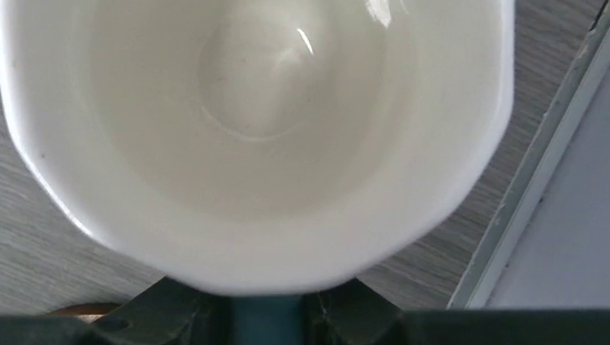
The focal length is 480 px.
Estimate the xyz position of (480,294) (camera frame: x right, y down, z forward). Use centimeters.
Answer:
(8.8, 6.2, 24.8)

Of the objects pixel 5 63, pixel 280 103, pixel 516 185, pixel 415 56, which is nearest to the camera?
pixel 5 63

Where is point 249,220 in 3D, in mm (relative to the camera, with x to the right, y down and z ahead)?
(-10, 8, 83)

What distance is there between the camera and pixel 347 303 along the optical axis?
8.6 centimetres

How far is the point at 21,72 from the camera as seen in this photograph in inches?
2.74

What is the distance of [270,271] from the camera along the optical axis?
7.6cm

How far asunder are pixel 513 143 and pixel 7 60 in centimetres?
19.4

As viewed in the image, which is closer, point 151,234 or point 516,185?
point 151,234

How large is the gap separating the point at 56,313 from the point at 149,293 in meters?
0.128

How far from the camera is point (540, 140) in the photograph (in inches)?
8.87

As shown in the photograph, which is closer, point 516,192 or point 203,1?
point 203,1

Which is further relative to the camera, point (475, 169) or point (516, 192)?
point (516, 192)

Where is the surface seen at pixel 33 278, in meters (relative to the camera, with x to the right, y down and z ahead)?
(-0.112, 0.044, 0.189)

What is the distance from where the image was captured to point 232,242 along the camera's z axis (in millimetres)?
79

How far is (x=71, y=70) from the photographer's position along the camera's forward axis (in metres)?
0.077

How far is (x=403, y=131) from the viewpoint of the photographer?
89mm

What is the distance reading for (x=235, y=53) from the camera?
11.2cm

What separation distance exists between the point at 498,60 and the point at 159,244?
2.37 inches

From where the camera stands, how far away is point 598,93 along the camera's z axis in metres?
0.239

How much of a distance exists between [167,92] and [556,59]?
17.4 cm

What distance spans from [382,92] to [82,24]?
57mm

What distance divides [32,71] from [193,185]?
3.3 cm

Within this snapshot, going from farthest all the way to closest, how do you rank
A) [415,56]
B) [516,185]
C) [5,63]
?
[516,185]
[415,56]
[5,63]
